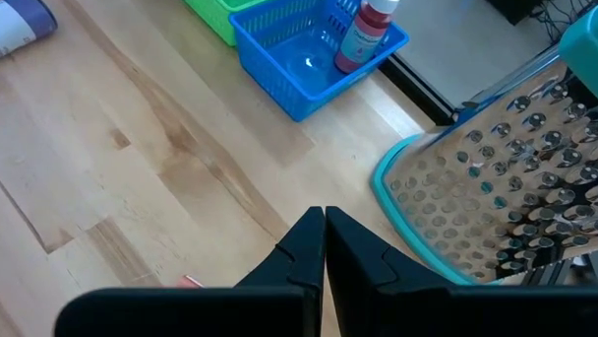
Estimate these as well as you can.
Operator: Need to know how much deeper point (343, 26) is than point (418, 249).
Robot: Approximately 8 cm.
Operator: How far is point (541, 31) from me, looking through this camera?
Robot: Approximately 220 cm.
Operator: Who's farther from the camera here, point (426, 15) or point (332, 7)?
Robot: Point (426, 15).
Operator: Estimate the real-world distance between point (411, 24) and point (343, 26).
Robot: Approximately 178 cm.
